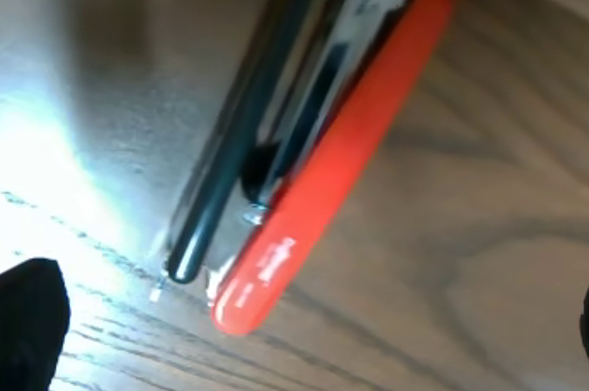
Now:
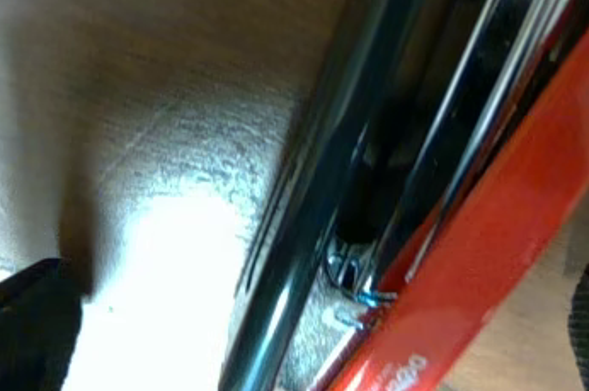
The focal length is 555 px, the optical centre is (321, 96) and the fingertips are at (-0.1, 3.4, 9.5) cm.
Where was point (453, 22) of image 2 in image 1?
[314, 53]
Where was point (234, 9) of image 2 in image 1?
[188, 34]
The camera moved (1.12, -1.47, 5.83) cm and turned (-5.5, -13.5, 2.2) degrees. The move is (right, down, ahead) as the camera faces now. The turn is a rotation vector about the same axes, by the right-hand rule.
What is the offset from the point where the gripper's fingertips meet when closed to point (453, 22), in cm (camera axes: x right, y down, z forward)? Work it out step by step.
In image 1: (314, 53)
Lens distortion: small
With the camera's turn undone = (314, 53) rotated by (5.5, 13.5, -2.2) degrees = (445, -5)
Parallax in y = -5 - 22 = -27 px
Pixels from centre = -5 - 96 = -101 px
Depth = (focal length · move down - pixels from centre · move ahead) / parallax = (555 · (-1.47) - (-101) · 5.83) / (-27) = (-815.85 - (-588.83)) / (-27) = -227.02 / (-27) = 8.4 cm
Right of the camera = (x - centre x) · depth / focal length = (453 - 321) · 8.4 / 555 = 2.0 cm
Down from the camera = (y - centre y) · depth / focal length = (22 - 96) · 8.4 / 555 = -1.1 cm
Offset = (right, down, depth) - fingertips = (2.0, -1.1, 8.4) - (-0.1, 3.4, 9.5) = (2.1, -4.5, -1.1) cm
Would the fingertips close on that exact spot? no
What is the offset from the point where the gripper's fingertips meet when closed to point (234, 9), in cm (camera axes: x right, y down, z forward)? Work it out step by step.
In image 1: (188, 34)
Lens distortion: small
With the camera's turn undone = (188, 34) rotated by (5.5, 13.5, -2.2) degrees = (317, -16)
Parallax in x = 317 - 234 = 83 px
Pixels from centre = 317 - 321 = -4 px
Depth = (focal length · move right - pixels from centre · move ahead) / parallax = (555 · 1.12 - (-4) · 5.83) / 83 = (621.6 - (-23.32)) / 83 = 644.92 / 83 = 7.8 cm
Right of the camera = (x - centre x) · depth / focal length = (234 - 321) · 7.8 / 555 = -1.2 cm
Down from the camera = (y - centre y) · depth / focal length = (9 - 96) · 7.8 / 555 = -1.2 cm
Offset = (right, down, depth) - fingertips = (-1.2, -1.2, 7.8) - (-0.1, 3.4, 9.5) = (-1.1, -4.6, -1.7) cm
Would the fingertips close on that exact spot? no
